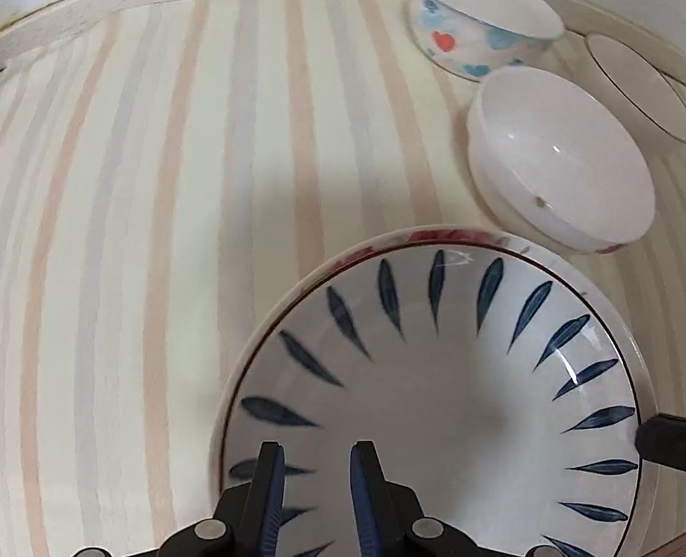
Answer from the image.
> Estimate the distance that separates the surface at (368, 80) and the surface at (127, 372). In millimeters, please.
Between the surface at (368, 80) and the surface at (127, 372), the distance is 215 millimeters.
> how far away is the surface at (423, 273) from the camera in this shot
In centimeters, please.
Relative to the camera, the surface at (423, 273) sits at a depth of 14.9 centimeters.
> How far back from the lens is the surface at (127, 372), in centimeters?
The range from the camera to the surface at (127, 372) is 15.1 centimeters.
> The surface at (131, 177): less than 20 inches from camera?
yes
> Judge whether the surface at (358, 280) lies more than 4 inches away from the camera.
yes
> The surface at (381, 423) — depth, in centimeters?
The surface at (381, 423) lies at roughly 14.3 centimeters from the camera.
